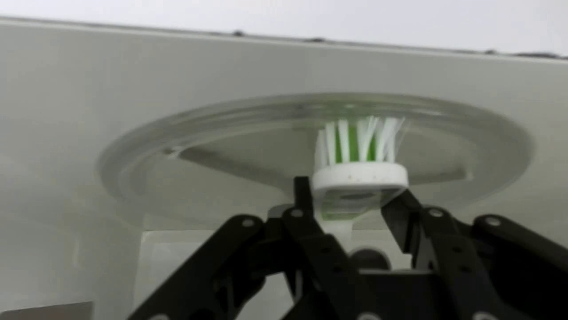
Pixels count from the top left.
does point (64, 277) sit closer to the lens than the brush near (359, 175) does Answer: no
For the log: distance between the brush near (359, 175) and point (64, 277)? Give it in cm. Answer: Roughly 21.2 cm.
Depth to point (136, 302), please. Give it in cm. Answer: I'd say 34.7 cm.
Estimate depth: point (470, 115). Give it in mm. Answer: 136 mm, roughly.
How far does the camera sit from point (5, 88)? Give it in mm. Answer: About 110 mm.
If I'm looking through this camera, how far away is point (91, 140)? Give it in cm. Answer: Maybe 14.8 cm.
